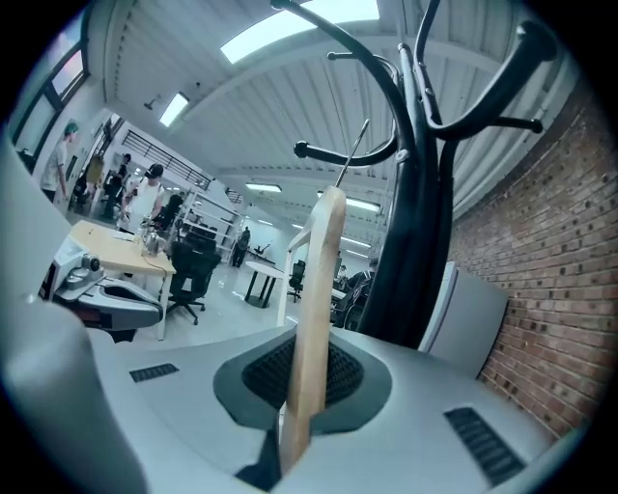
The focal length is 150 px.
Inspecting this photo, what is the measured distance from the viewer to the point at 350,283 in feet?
7.346

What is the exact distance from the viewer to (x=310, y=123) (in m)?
1.573

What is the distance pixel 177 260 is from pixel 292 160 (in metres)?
2.476

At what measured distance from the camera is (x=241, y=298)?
9.439 feet

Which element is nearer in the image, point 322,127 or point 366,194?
point 322,127

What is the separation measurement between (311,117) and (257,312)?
3.253 metres

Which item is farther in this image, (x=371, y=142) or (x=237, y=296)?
(x=237, y=296)

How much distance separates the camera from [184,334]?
117.1cm

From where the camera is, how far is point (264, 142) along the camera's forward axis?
219.1 centimetres

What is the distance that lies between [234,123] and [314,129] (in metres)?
1.422

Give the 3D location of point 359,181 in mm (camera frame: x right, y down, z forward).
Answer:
(840, -1144, 2274)

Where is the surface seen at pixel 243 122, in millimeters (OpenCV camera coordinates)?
(-1055, -2028, 1763)

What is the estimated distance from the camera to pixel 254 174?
313.9cm

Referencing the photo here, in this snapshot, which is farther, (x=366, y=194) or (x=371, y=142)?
(x=366, y=194)

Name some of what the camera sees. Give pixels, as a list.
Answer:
- hanger (314,318)
- black coat rack (420,222)

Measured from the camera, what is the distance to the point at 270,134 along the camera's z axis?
196.4 cm

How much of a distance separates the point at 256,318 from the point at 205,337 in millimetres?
1079

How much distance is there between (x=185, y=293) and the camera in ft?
4.328
